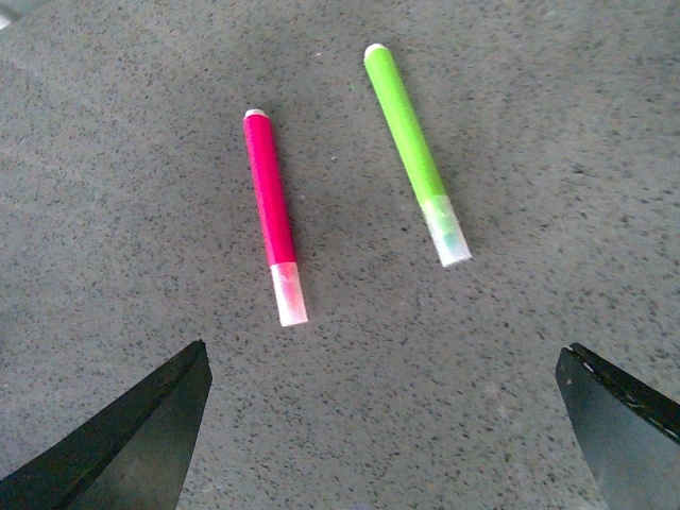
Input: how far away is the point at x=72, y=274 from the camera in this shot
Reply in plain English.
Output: The point at x=72, y=274 sits about 296 millimeters away.
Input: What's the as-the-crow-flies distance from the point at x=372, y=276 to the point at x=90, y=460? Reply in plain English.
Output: My estimate is 182 millimeters.
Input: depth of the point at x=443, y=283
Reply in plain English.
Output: It's about 223 millimeters away.
